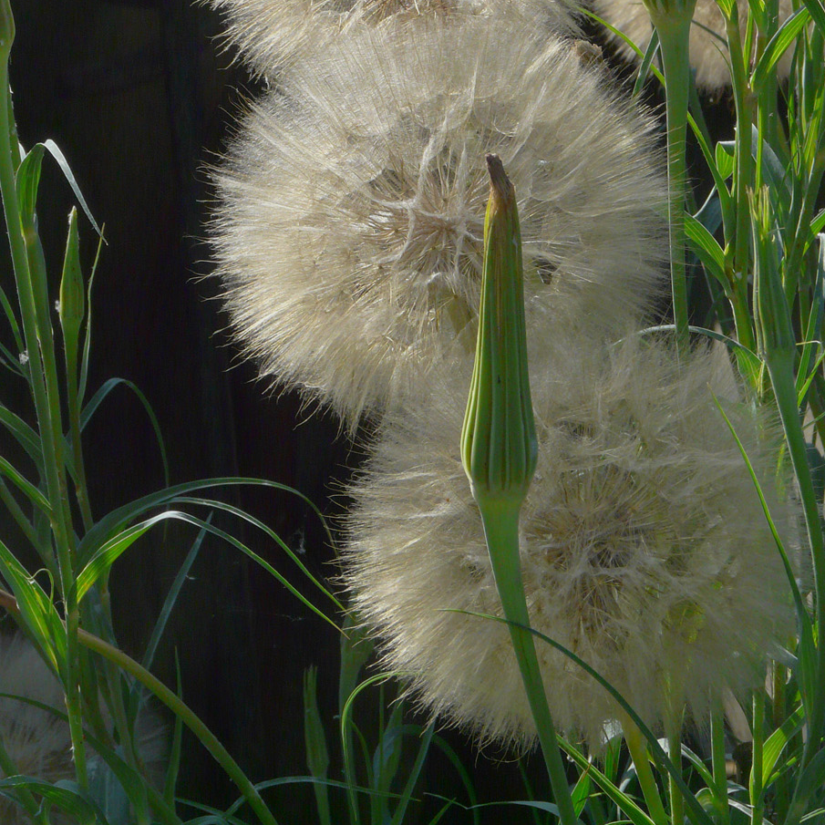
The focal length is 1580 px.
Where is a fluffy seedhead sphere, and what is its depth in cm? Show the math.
Location: (418, 199)
Opposite edges: (220, 271), (648, 137)
Apparent size = sqrt((648 - 220)^2 + (271 - 137)^2) = 448 px
True size: about 10.0 cm
Depth = focal length * true size / apparent size = 1580 * 10.0 / 448 = 35.3 cm
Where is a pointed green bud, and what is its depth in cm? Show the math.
Location: (500, 363)
Opposite edges: (498, 506), (500, 161)
Apparent size = sqrt((500 - 498)^2 + (506 - 161)^2) = 345 px
True size: about 5.8 cm
Depth = focal length * true size / apparent size = 1580 * 5.8 / 345 = 26.6 cm
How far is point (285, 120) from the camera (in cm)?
37.3
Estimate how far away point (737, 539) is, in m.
0.330
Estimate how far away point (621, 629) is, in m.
0.321
